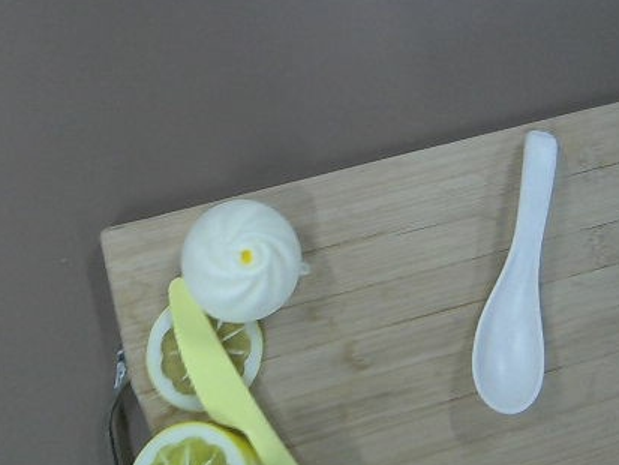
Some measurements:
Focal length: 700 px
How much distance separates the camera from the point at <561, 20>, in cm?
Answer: About 41.1 centimeters.
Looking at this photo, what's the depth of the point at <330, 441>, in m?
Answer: About 0.360 meters.
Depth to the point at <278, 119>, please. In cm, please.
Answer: About 38.6 centimeters.
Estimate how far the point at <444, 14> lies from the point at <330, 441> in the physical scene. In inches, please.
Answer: About 9.7 inches.
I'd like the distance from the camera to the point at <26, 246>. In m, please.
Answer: About 0.364 meters.
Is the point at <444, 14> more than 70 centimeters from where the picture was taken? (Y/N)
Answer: N.
